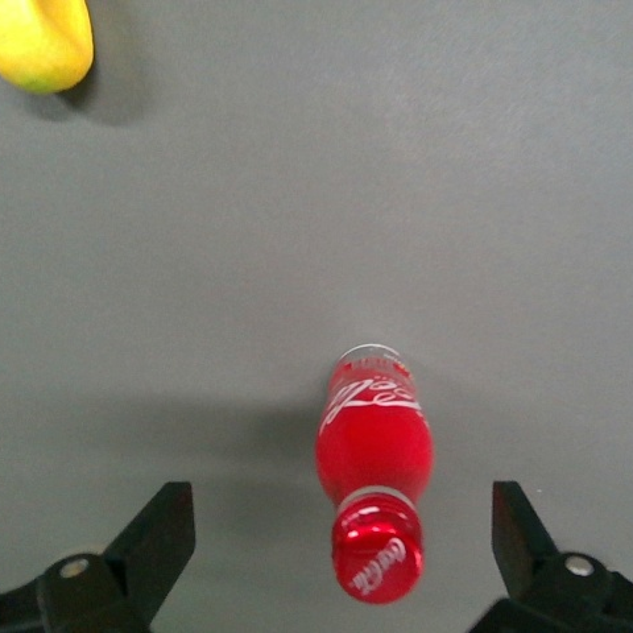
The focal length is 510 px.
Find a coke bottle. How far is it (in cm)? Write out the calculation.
Pixel: (372, 442)
Endpoints: (319, 478), (432, 469)
Span in pixels = sqrt((432 - 319)^2 + (478 - 469)^2) = 113 px
Actual span ≈ 4.4 cm
Distance = focal length * actual span / span in pixels = 510 * 4.4 / 113 = 19.9 cm
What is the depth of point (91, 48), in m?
0.281
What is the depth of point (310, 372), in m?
0.325
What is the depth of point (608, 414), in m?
0.335
